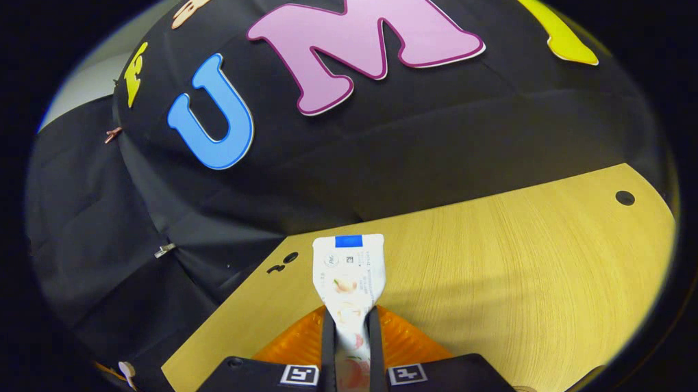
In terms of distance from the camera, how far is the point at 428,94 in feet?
1.072

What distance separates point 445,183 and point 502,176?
0.423 feet

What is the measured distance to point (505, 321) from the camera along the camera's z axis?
161mm

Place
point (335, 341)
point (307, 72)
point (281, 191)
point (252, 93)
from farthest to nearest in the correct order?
point (281, 191) > point (252, 93) > point (307, 72) > point (335, 341)

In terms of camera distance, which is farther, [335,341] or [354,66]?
[354,66]

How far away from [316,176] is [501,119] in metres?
0.420

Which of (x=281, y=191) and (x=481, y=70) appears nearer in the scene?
(x=481, y=70)

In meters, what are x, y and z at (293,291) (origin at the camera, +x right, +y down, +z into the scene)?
(-0.118, 0.226, 0.413)

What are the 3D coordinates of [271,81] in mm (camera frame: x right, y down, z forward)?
(-155, -269, 371)

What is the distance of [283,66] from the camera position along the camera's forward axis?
346 millimetres

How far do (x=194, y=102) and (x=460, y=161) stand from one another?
661 millimetres

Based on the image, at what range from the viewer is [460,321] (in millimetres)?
197

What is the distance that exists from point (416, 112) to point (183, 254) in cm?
102.3

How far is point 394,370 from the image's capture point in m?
0.060

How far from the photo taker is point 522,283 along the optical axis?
7.52 inches

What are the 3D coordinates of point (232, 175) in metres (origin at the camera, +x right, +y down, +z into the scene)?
(-0.329, -0.072, 0.560)

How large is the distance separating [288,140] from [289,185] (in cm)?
13.9

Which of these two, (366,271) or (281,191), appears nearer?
(366,271)

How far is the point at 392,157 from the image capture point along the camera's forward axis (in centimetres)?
42.8

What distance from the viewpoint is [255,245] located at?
72.7 centimetres

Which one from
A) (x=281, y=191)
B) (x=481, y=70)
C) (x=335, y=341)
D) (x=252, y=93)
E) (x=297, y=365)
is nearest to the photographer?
(x=297, y=365)

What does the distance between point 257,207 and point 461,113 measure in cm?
59.4

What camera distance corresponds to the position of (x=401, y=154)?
42.0 centimetres
